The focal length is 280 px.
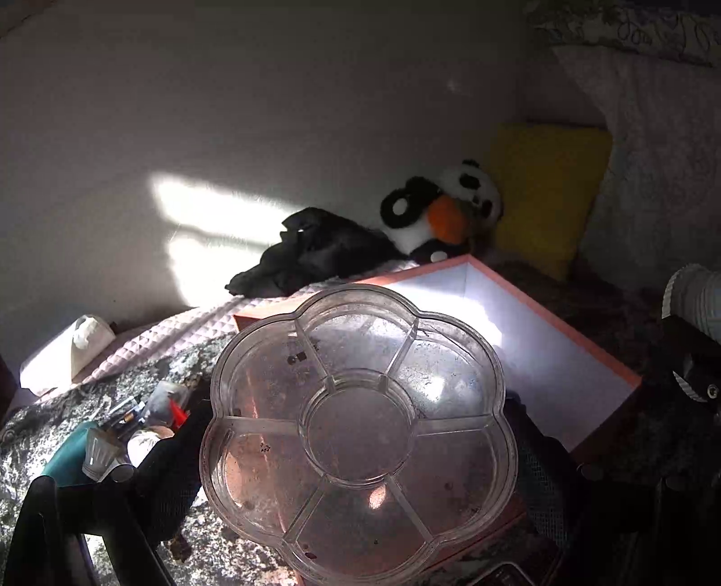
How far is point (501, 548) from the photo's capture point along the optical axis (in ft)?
0.714

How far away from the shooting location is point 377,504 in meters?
0.080

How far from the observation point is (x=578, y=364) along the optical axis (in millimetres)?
287

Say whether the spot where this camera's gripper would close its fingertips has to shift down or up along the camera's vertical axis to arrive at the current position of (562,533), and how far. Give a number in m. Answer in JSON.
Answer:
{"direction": "down", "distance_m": 0.018}

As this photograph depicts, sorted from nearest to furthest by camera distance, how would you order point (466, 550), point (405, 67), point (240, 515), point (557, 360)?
point (240, 515), point (466, 550), point (557, 360), point (405, 67)

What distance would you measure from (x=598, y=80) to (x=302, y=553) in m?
0.862

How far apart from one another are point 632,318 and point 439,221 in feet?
1.433

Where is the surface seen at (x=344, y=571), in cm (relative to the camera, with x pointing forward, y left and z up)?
(7.2, 0.4, -7.9)

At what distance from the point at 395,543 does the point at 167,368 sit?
503 millimetres

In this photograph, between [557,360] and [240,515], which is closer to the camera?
[240,515]

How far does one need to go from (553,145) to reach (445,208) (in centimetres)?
32.6

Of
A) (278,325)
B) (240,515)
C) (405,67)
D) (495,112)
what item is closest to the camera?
(240,515)

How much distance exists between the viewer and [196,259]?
0.648m

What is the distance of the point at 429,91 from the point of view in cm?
65.8

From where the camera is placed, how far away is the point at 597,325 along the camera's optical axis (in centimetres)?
46.4

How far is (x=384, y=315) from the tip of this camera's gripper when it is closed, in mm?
42

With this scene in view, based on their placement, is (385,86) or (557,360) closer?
(557,360)

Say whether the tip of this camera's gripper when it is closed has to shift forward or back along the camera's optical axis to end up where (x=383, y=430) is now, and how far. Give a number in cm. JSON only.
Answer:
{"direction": "back", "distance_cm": 4.1}

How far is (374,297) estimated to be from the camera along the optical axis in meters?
0.106

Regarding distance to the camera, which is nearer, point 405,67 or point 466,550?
point 466,550

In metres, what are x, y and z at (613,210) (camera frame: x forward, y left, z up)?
(0.522, -0.543, 0.197)

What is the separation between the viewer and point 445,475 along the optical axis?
0.083 m

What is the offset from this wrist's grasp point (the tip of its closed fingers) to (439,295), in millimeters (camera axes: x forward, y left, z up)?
(318, -113, 46)

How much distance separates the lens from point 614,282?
554mm

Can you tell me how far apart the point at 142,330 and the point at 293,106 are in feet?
1.831

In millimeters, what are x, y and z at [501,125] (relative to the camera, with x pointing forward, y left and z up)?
(756, -399, 496)

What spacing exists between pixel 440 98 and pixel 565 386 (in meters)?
0.701
